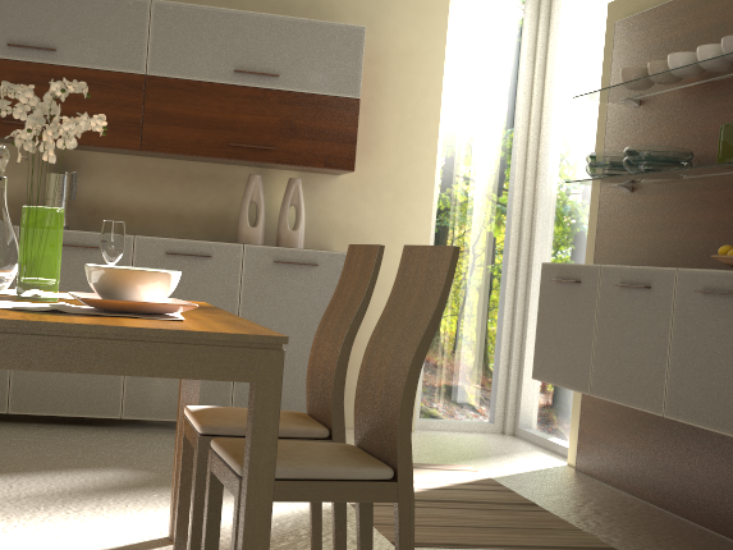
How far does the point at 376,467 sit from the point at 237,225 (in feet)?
12.5

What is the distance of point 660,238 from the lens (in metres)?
5.16

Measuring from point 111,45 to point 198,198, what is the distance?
973mm

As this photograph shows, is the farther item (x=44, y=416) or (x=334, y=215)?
(x=334, y=215)

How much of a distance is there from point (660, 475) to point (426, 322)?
8.61ft

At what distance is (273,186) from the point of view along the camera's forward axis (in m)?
6.41

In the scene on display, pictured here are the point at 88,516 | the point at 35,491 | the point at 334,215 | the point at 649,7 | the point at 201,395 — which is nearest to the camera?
the point at 88,516

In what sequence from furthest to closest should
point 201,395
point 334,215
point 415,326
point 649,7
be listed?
point 334,215, point 201,395, point 649,7, point 415,326

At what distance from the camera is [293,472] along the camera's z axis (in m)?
2.62

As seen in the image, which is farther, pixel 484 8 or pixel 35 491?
pixel 484 8

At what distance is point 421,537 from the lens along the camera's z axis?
403 cm

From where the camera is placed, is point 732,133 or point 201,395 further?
point 201,395

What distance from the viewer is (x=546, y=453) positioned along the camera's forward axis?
6287 millimetres

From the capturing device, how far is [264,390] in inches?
93.9

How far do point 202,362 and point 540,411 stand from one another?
4.50 m

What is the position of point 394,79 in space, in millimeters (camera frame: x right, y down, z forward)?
(159, -1121, 6583)

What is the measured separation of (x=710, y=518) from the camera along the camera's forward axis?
460 centimetres

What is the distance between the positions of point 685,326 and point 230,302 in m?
2.60

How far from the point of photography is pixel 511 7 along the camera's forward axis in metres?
6.88

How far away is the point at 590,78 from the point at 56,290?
407cm

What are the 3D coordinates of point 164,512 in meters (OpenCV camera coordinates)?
(-0.74, 0.86, 4.08)

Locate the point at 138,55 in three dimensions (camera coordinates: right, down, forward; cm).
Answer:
(-118, -114, 586)

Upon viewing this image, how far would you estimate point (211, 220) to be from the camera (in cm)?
632
